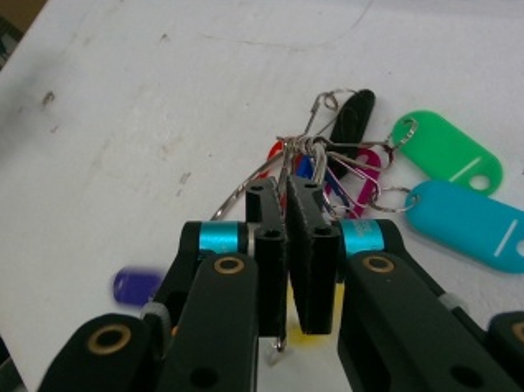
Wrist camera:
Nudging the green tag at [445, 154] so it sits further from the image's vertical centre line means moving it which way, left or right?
right

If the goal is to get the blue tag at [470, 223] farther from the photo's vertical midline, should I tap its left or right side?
left

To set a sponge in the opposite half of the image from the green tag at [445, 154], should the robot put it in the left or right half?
left

